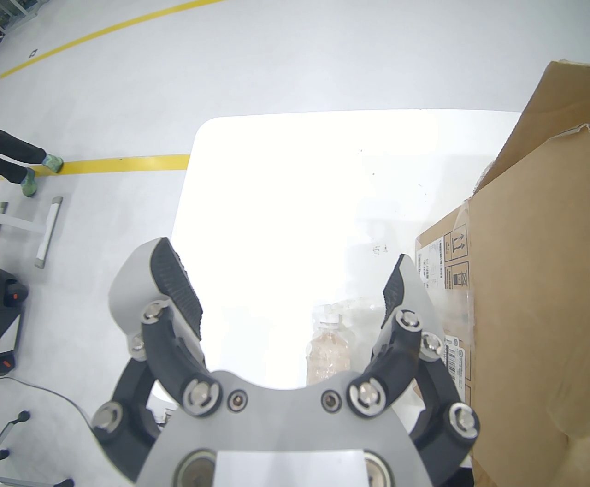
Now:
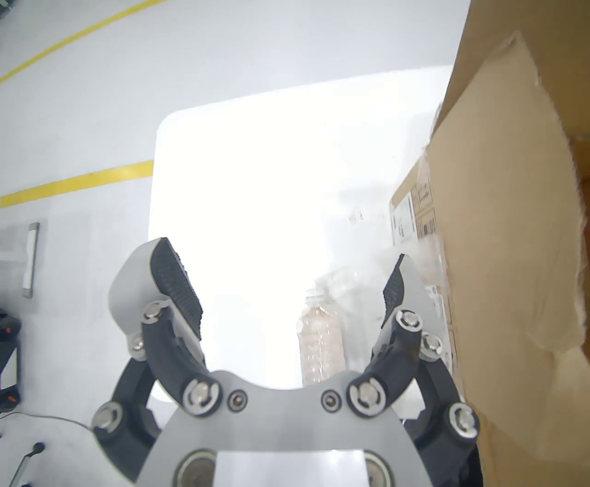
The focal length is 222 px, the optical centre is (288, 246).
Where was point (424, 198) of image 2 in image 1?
[458, 248]
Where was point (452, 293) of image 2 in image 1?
[476, 351]
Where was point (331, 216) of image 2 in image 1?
[355, 244]
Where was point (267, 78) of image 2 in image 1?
[303, 91]
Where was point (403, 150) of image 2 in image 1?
[435, 188]
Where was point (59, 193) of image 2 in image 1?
[87, 172]
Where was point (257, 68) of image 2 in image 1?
[295, 80]
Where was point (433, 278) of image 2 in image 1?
[457, 332]
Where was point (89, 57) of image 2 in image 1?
[135, 46]
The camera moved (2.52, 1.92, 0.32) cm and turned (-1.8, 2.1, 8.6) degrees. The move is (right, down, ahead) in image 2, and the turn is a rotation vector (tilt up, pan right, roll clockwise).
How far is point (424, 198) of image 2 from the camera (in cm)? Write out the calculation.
Same point in image 1: (458, 248)
Lens distortion: too large to triangulate
Depth by eye ≈ 22.7 cm
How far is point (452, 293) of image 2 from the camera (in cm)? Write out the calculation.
Same point in image 1: (476, 351)
Lens distortion: too large to triangulate
Depth by eye ≈ 18.6 cm
